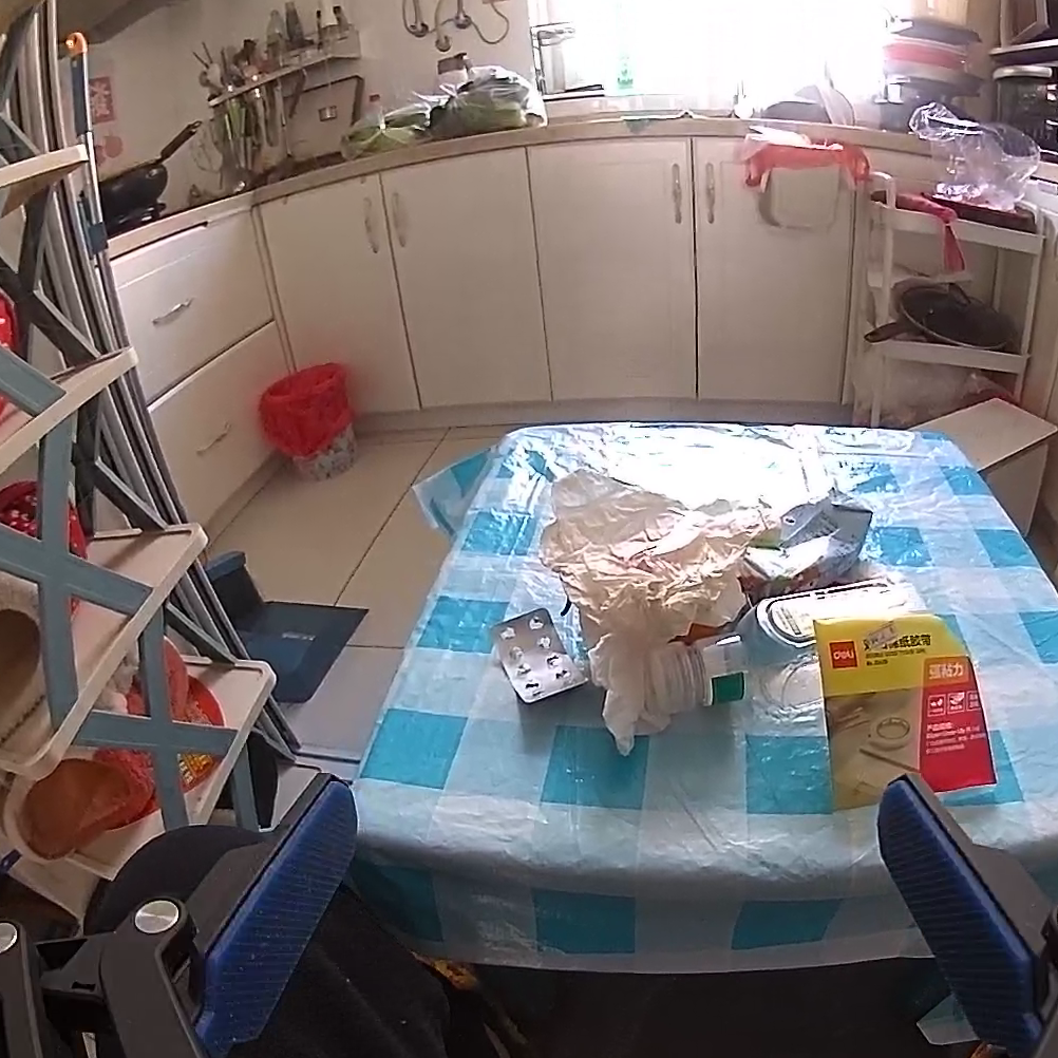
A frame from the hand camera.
pixel of the small white bottle = [703, 675]
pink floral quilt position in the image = not in view
table pixel = [1020, 588]
the silver pill sheet depth (centimetres) = 43
